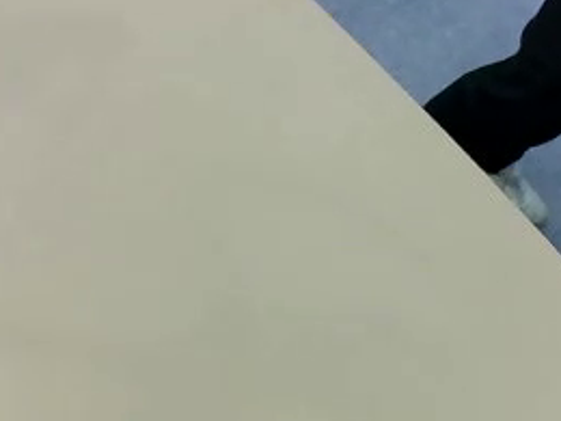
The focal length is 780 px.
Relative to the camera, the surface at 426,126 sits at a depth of 88 cm.
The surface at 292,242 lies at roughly 79 cm from the camera.
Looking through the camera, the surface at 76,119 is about 79 cm away.
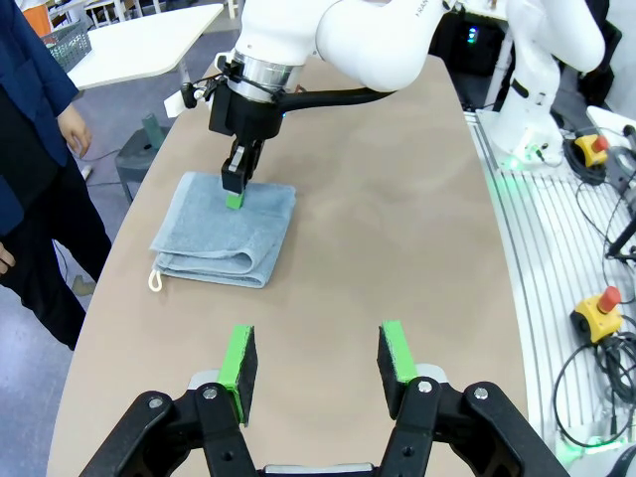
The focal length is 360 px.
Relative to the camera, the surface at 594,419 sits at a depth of 44 cm.
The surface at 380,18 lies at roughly 30 cm from the camera.
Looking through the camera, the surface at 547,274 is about 62 cm away.
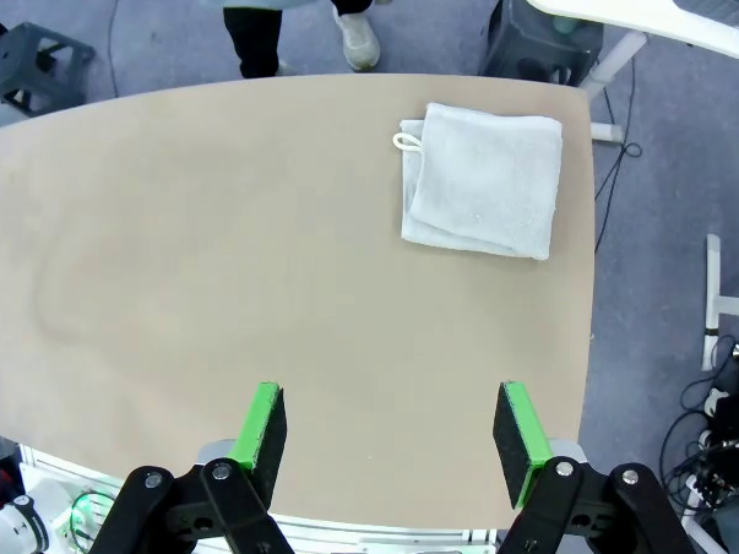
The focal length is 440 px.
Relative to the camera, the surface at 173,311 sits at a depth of 57 cm.
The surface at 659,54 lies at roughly 132 cm from the camera.
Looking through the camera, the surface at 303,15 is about 146 cm away.
